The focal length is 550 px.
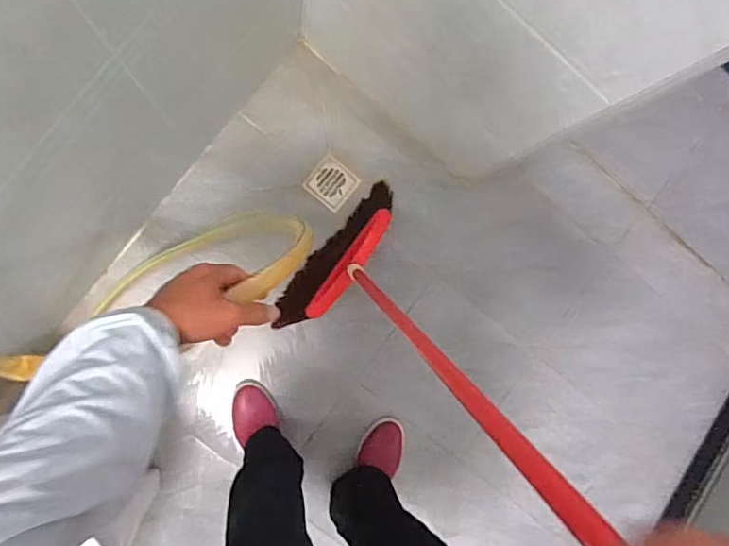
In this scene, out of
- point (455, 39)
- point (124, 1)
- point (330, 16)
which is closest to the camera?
point (124, 1)

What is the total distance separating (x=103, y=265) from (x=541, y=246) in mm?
973

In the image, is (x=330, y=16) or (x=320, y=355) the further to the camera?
(x=320, y=355)

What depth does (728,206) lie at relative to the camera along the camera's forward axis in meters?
1.353

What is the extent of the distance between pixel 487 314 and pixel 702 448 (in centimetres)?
64.7

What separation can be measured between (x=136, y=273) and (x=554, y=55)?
89.6 cm

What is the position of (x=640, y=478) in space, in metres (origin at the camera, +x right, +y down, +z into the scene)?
(0.668, 0.497, 1.333)

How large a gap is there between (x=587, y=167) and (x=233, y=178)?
2.651 ft

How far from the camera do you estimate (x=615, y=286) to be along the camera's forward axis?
52.97 inches

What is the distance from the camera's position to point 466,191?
1237mm

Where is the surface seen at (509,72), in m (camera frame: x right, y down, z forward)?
(0.206, -0.285, 0.787)

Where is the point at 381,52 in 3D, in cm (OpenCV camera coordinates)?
(3.2, -40.3, 101.3)

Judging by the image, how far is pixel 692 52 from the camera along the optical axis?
1.824ft

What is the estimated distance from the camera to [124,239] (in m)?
1.188

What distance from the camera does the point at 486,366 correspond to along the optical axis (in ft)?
4.205

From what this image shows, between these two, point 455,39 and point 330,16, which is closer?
point 455,39

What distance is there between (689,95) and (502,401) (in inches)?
33.07

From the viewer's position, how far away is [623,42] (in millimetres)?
606

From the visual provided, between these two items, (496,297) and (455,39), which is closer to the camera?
(455,39)

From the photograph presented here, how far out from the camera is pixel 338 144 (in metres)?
1.221

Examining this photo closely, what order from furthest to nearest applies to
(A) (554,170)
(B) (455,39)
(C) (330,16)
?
(A) (554,170), (C) (330,16), (B) (455,39)

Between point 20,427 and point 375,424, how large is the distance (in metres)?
0.968

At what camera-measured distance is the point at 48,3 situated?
47.0 cm
